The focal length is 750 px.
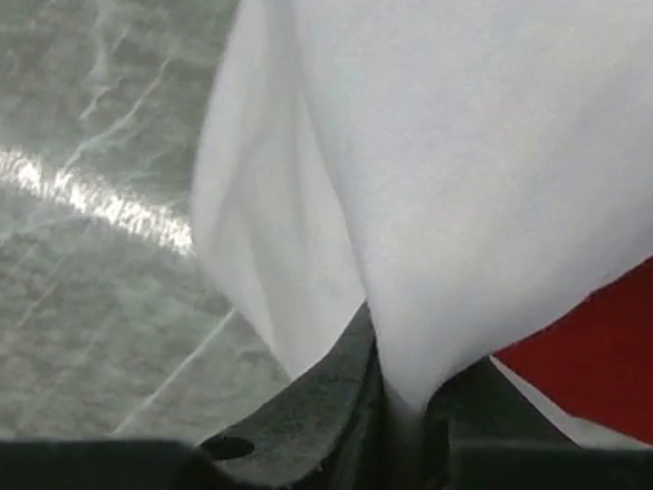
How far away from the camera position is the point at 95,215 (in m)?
0.39

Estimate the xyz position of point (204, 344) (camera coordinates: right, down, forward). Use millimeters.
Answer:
(-60, 50, 391)

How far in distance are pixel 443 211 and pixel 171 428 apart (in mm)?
328

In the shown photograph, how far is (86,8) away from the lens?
0.36 m

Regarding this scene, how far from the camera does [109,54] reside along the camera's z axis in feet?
1.20

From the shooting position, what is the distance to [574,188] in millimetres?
103

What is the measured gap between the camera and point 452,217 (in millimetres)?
108

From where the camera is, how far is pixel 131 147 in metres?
0.37

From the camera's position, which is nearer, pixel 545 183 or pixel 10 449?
pixel 10 449

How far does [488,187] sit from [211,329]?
297 mm

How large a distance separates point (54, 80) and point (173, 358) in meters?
0.15

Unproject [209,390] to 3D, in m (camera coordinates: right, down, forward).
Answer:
(-0.058, 0.074, 0.397)

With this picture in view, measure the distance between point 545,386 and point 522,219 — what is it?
255mm

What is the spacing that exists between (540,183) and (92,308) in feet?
1.09

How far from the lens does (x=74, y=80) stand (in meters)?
0.37

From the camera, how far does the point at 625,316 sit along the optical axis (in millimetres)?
316

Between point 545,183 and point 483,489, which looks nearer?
point 483,489

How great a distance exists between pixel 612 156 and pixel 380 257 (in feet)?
0.12

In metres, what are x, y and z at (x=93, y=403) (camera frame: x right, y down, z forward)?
(-0.118, 0.082, 0.412)

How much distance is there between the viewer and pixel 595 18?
10.1 cm
